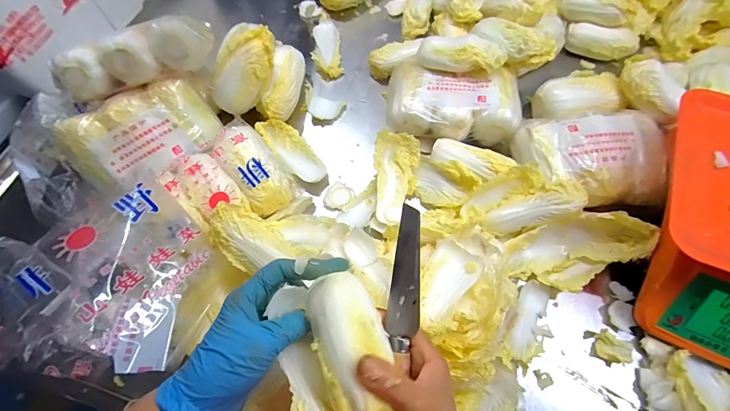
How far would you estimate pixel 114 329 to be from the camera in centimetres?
30.2

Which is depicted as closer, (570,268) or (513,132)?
(570,268)

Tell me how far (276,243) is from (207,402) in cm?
17.1

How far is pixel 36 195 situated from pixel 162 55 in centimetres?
24.8

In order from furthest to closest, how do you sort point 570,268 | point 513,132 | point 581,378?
point 513,132 > point 570,268 > point 581,378

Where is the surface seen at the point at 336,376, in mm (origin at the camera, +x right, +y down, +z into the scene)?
(-20, 120, 248)

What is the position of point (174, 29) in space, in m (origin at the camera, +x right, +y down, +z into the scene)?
(-0.238, -0.219, 0.441)

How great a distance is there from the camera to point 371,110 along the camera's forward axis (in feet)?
1.904

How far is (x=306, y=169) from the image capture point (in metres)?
0.518

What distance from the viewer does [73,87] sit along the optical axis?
443 millimetres

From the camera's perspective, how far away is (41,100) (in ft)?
1.492

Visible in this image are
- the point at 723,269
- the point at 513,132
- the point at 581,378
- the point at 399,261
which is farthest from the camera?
the point at 513,132

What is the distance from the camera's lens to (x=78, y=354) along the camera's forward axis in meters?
0.409

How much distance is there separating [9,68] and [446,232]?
685mm

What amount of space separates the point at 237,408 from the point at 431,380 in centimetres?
14.5

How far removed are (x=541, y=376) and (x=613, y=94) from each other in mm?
394

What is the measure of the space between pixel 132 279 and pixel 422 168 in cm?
36.9

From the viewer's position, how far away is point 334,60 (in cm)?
62.0

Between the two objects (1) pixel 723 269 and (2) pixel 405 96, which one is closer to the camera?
(1) pixel 723 269

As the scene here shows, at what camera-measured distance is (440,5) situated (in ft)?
2.089

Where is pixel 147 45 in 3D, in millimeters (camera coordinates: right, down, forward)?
(-276, -202, 448)

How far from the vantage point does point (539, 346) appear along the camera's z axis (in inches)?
15.99

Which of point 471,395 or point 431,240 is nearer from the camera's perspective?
point 471,395
